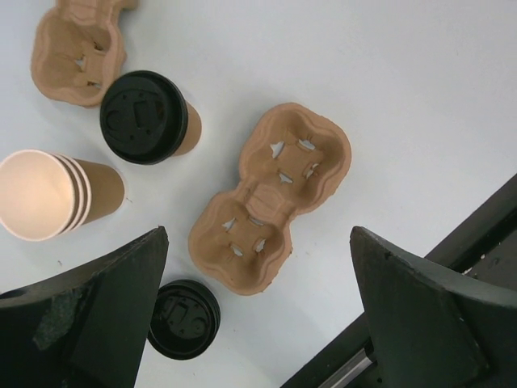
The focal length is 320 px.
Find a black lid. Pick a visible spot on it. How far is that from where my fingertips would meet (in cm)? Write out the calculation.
Where the fingertips would meet: at (257, 234), depth ≈ 14.9 cm
Black lid: at (144, 116), depth ≈ 29.0 cm
Ahead = object depth - fingertip depth = 29.0 - 14.9 = 14.1 cm
Right of the fingertips ≈ -10.6 cm
Down from the fingertips ≈ -9.1 cm
Straight-line distance = sqrt(ahead^2 + right^2 + down^2) = sqrt(14.1^2 + (-10.6)^2 + (-9.1)^2) = 19.8 cm
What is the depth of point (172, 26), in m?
0.381
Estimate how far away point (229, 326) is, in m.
0.403
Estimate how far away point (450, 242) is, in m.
0.355
